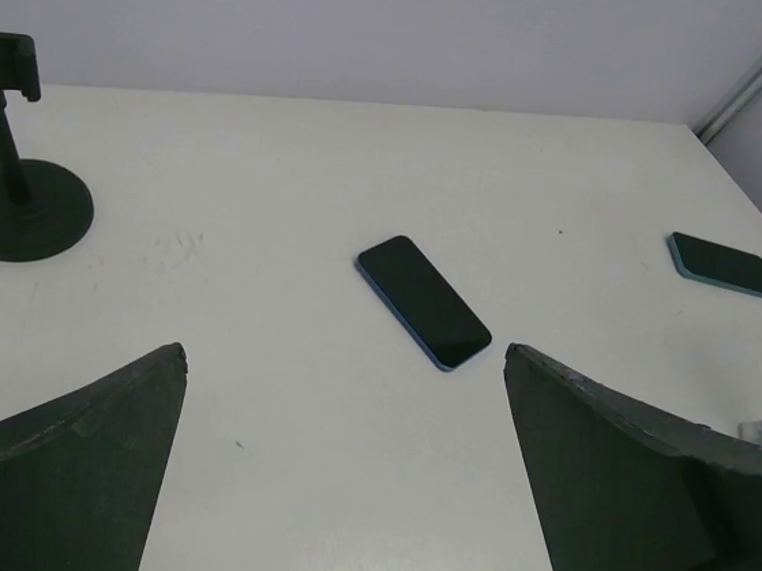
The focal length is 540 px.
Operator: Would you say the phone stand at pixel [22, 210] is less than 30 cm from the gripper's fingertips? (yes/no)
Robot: No
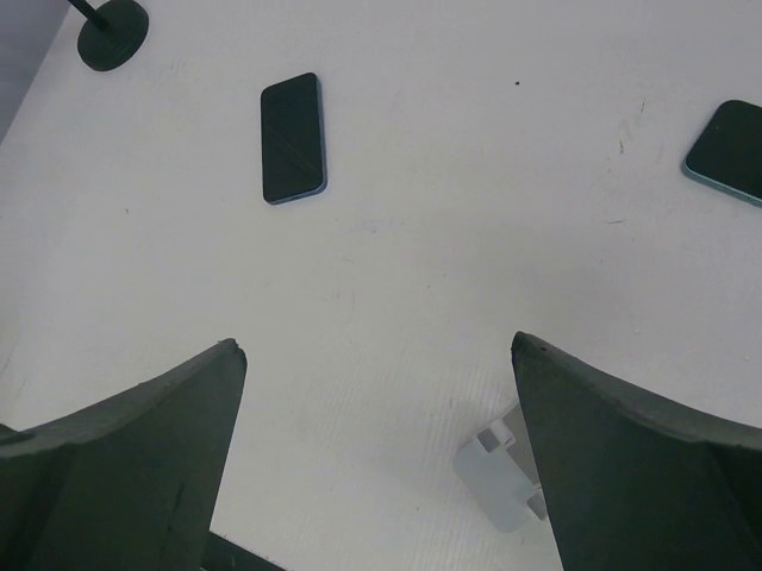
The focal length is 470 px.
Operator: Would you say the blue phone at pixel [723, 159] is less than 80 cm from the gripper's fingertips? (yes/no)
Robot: Yes
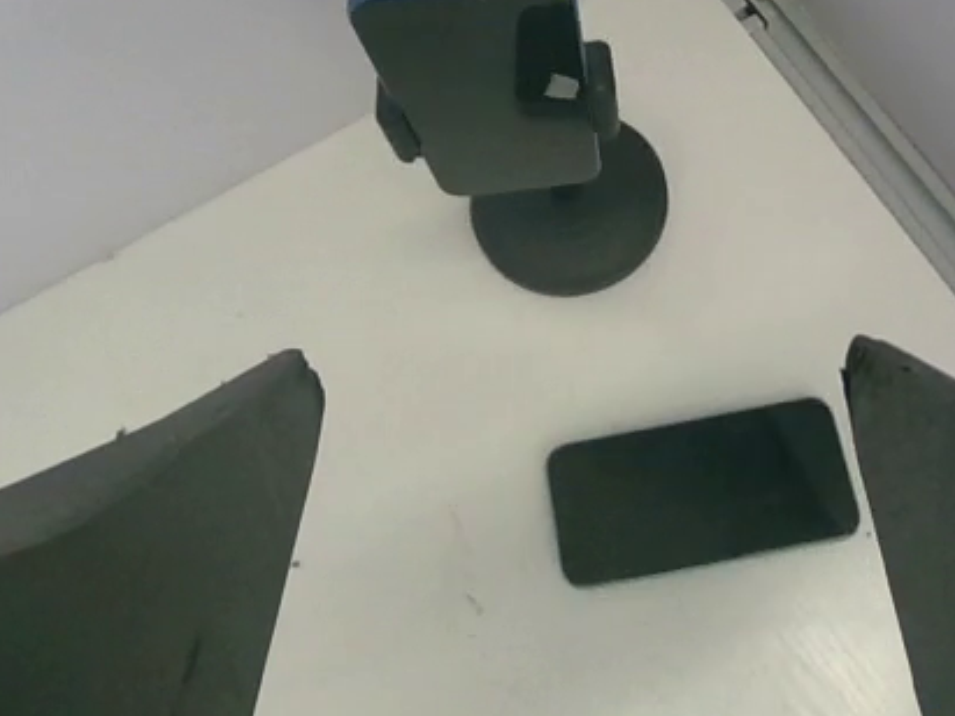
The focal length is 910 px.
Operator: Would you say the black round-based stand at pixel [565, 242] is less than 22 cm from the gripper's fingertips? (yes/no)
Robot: No
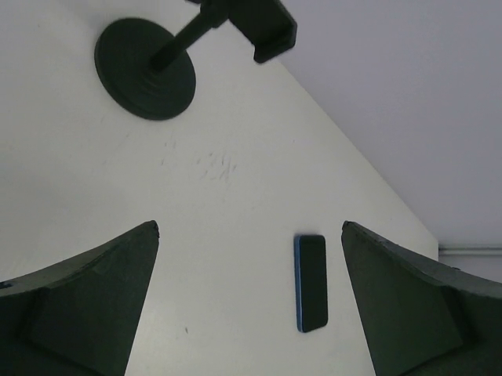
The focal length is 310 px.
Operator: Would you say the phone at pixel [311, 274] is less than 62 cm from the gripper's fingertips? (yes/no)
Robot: Yes
